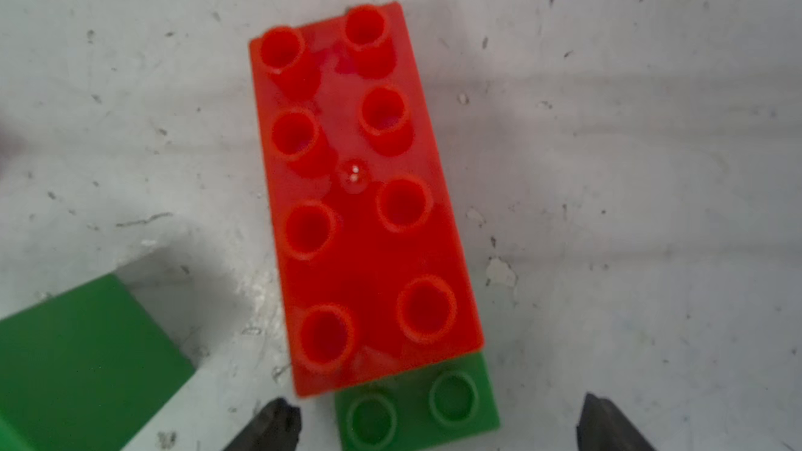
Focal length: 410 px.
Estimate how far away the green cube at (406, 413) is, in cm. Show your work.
Actual size ≈ 3.0 cm
Edges: (339, 432), (492, 389)
Size in the image = √((492 - 339)² + (432 - 389)²) = 159 px
Distance = focal length · actual size / size in the image = 410 · 3.0 / 159 = 7.7 cm
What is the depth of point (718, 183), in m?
0.108
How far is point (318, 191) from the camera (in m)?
0.074
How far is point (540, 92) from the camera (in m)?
0.104
